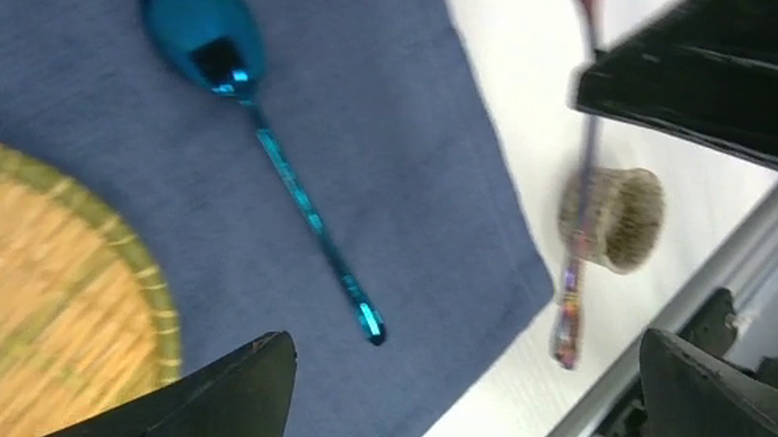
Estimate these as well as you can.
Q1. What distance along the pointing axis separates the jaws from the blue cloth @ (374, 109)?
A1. Approx. 18.0 cm

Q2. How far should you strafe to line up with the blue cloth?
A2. Left by 4.6 cm

